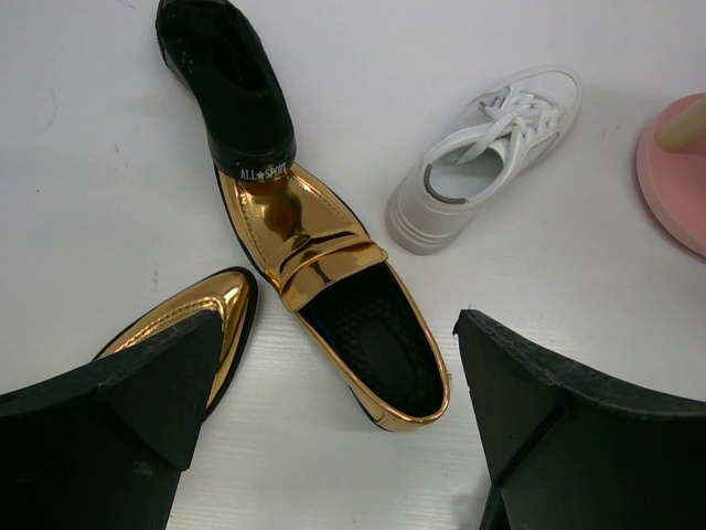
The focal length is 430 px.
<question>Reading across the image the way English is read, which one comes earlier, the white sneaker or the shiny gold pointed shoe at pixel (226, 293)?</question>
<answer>the shiny gold pointed shoe</answer>
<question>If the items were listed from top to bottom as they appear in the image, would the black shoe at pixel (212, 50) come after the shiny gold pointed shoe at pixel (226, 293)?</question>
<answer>no</answer>
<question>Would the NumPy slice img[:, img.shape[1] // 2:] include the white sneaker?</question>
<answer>yes</answer>
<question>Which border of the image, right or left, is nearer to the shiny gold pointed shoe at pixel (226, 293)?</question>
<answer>left</answer>
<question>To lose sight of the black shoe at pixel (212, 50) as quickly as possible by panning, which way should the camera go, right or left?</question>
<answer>right</answer>
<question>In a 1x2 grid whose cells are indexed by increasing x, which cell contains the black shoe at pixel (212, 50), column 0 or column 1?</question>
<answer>column 0</answer>
